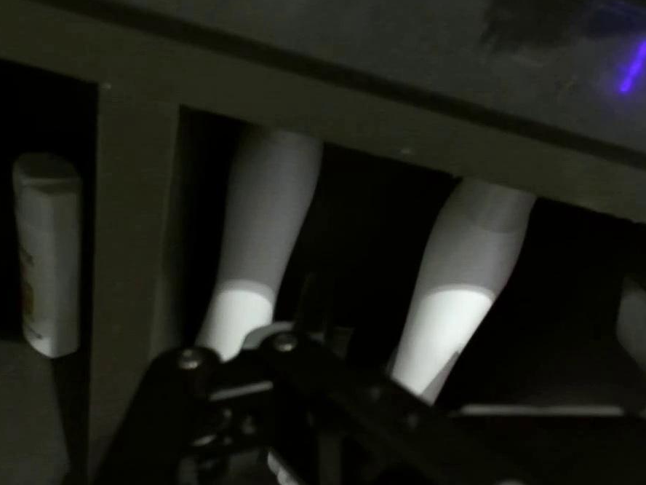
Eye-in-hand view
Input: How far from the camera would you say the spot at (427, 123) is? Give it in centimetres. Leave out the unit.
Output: 13.6
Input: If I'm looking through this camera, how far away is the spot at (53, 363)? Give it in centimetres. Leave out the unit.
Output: 34.5
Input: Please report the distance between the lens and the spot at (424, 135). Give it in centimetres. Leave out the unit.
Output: 13.9
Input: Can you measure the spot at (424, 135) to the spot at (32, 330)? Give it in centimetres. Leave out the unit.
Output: 29.3
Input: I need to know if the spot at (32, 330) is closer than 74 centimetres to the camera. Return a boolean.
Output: True
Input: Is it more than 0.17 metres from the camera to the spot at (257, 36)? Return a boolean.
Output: False
